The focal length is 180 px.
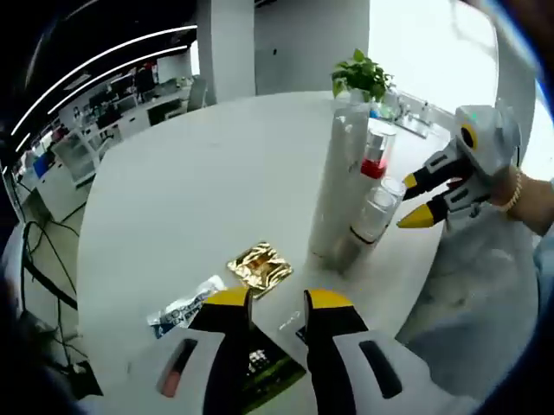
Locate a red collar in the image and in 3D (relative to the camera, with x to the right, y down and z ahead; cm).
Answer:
(374, 160), at (9.1, -4.6, 15.8)

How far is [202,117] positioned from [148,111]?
166.9cm

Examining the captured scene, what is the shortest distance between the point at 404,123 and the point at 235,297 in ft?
3.689

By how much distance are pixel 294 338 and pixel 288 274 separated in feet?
0.266

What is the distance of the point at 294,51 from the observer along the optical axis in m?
2.235

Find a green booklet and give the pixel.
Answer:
(268, 367)

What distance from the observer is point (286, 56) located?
239.2 centimetres

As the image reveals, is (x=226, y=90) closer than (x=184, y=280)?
No

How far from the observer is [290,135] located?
52.5cm

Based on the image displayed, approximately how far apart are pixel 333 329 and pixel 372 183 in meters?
0.144

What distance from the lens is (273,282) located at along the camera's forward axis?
0.210 metres

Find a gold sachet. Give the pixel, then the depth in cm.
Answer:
[260, 266], 22.4 cm

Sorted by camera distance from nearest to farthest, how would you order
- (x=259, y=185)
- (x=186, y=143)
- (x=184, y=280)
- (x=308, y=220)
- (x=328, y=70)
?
(x=184, y=280), (x=308, y=220), (x=259, y=185), (x=186, y=143), (x=328, y=70)

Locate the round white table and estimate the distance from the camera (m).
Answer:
(199, 190), 0.334 m

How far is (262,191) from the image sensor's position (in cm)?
33.1

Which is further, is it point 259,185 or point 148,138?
point 148,138

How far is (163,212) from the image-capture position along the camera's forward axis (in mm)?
291

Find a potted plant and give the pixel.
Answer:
[359,78]

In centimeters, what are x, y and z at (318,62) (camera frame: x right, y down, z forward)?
(59.3, -223.4, 213.2)

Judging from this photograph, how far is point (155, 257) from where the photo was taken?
22.4 cm

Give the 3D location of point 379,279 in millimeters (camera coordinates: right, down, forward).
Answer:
(132, 96, 206)

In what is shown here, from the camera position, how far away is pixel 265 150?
451 mm

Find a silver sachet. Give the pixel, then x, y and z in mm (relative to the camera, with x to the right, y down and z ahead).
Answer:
(186, 304), at (-114, 118, 180)
